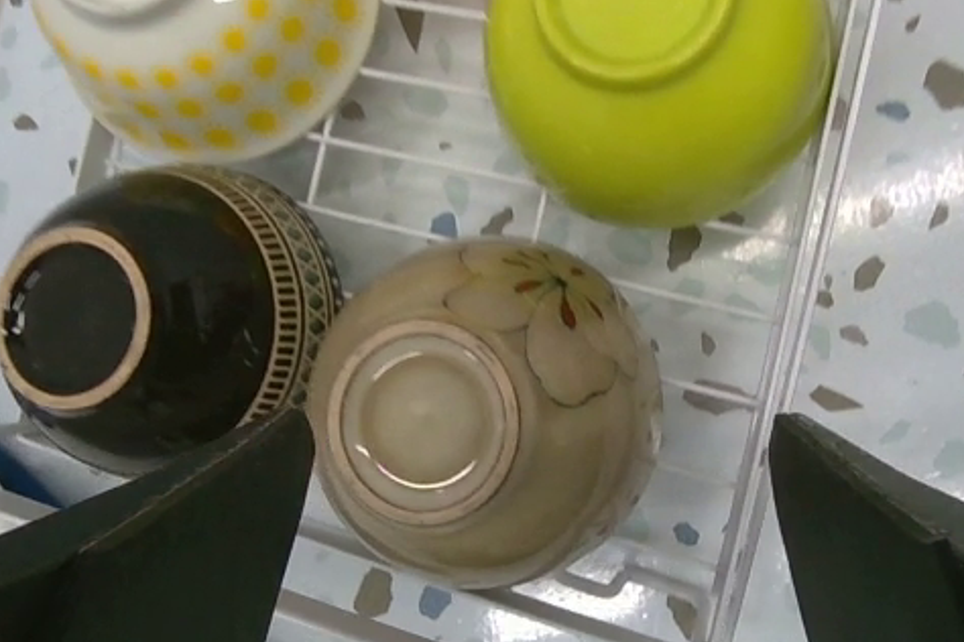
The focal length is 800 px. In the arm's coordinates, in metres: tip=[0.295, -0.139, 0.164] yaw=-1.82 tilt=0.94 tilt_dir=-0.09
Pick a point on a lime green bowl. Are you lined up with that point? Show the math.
Lime green bowl: at (661, 53)
Spot straight below the gripper: (600, 410)
Offset right in the picture ≈ 0.018 m
Offset up in the picture ≈ 0.090 m
Picture right, in the arm's axes = (cos(yaw), sin(yaw)) = (cos(-1.82), sin(-1.82)) = (-0.247, -0.969)
Picture up, in the arm's axes = (-sin(yaw), cos(yaw)) = (0.969, -0.247)
Move = offset right × picture right + offset up × picture up = 0.018 × (-0.247, -0.969) + 0.090 × (0.969, -0.247) = (0.083, -0.040) m
New position = tip + move = (0.295, -0.139) + (0.083, -0.040) = (0.378, -0.179) m
Distance to move = √(0.083² + (-0.040)²) = 0.092 m
Lined up (within 0.02 m)? 0.092 ≥ 0.02, so no
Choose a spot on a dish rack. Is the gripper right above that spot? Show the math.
Dish rack: at (409, 169)
Spot straight below the gripper: (600, 410)
Offset right in the picture ≈ -0.094 m
Offset up in the picture ≈ 0.092 m
Picture right, in the arm's axes = (cos(yaw), sin(yaw)) = (cos(-1.82), sin(-1.82)) = (-0.247, -0.969)
Picture up, in the arm's axes = (-sin(yaw), cos(yaw)) = (0.969, -0.247)
Move = offset right × picture right + offset up × picture up = -0.094 × (-0.247, -0.969) + 0.092 × (0.969, -0.247) = (0.112, 0.068) m
New position = tip + move = (0.295, -0.139) + (0.112, 0.068) = (0.407, -0.071) m
Distance to move = √(0.112² + 0.068²) = 0.131 m
Lined up (within 0.02 m)? 0.131 ≥ 0.02, so no
